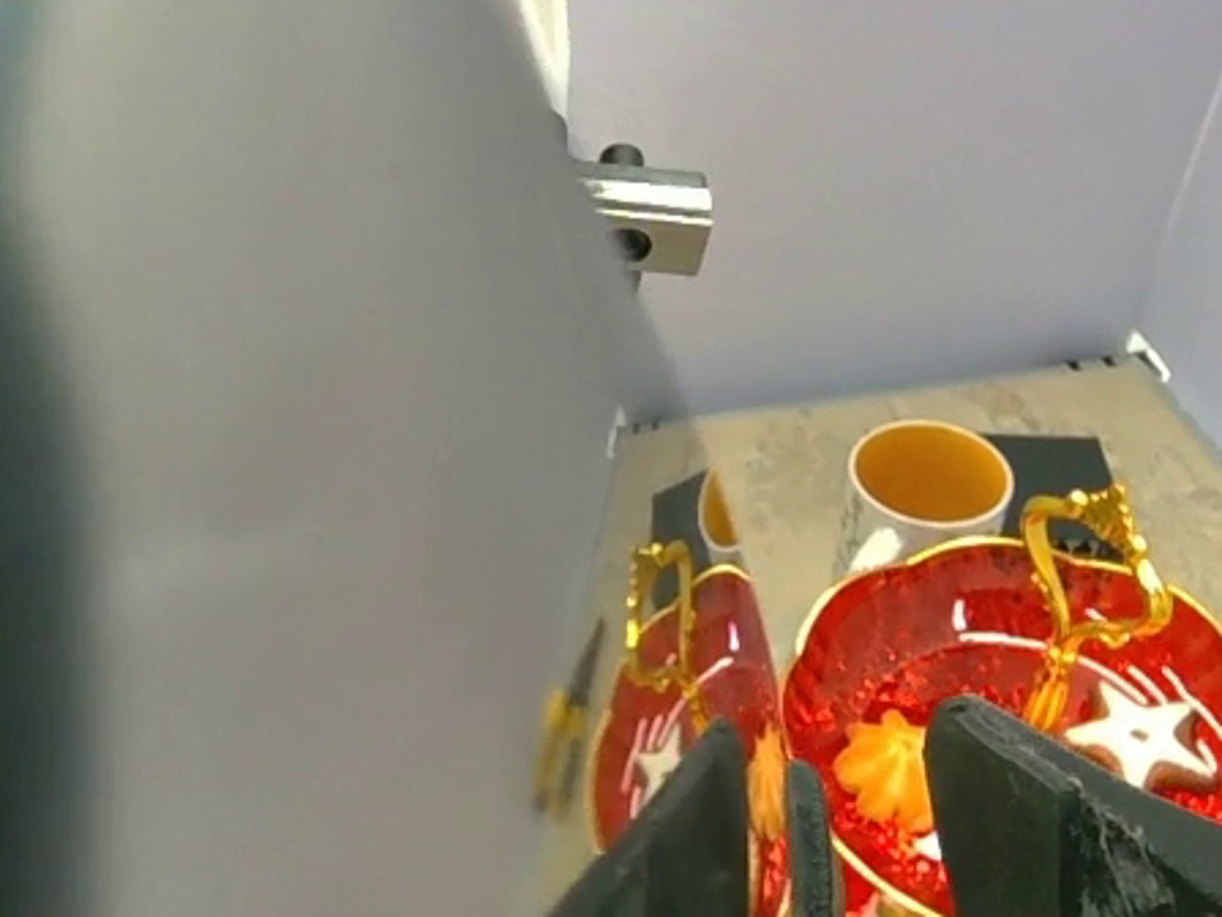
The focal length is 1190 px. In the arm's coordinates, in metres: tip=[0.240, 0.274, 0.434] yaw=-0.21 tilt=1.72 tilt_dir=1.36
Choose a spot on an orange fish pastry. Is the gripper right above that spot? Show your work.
Orange fish pastry: pixel (882, 760)
Spot straight below the gripper: below the image
Error right in the image ≈ 0.083 m
Error up in the image ≈ 0.134 m
Image right, in the arm's axes = (cos(yaw), sin(yaw)) = (cos(-0.21), sin(-0.21)) = (0.978, -0.208)
Image up, in the arm's axes = (-sin(yaw), cos(yaw)) = (0.208, 0.978)
Move = error right · image right + error up · image up = 0.083 · (0.978, -0.208) + 0.134 · (0.208, 0.978) = (0.109, 0.114) m
New position = tip + move = (0.240, 0.274) + (0.109, 0.114) = (0.349, 0.388) m
Distance to move = √(0.109² + 0.114²) = 0.158 m
Lined up (within 0.02 m)? 0.158 ≥ 0.02, so no
